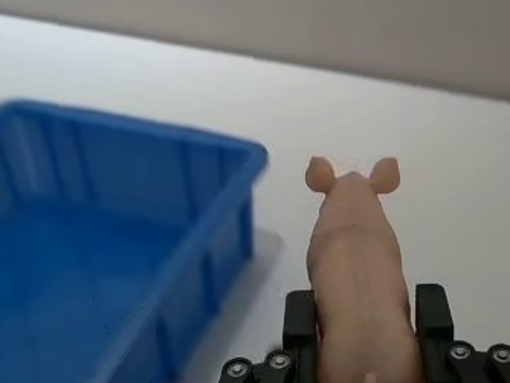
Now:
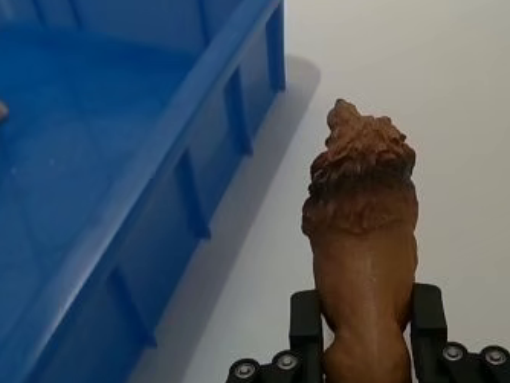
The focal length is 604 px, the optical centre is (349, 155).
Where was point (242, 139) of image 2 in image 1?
[211, 301]
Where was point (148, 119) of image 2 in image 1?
[140, 282]
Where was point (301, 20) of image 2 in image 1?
[273, 196]
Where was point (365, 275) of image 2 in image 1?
out of view
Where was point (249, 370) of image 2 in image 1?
on the gripper
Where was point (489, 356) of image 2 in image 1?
on the gripper
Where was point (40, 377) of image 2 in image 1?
out of view
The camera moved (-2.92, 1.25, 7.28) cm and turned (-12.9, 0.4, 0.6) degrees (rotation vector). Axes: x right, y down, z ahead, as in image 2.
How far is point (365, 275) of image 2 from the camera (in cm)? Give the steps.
In image 1: out of view, so can't triangulate
Depth ≈ 15.9 cm
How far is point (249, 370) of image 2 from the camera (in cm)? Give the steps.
In image 1: it moves with the camera, so can't triangulate
Depth ≈ 14.3 cm
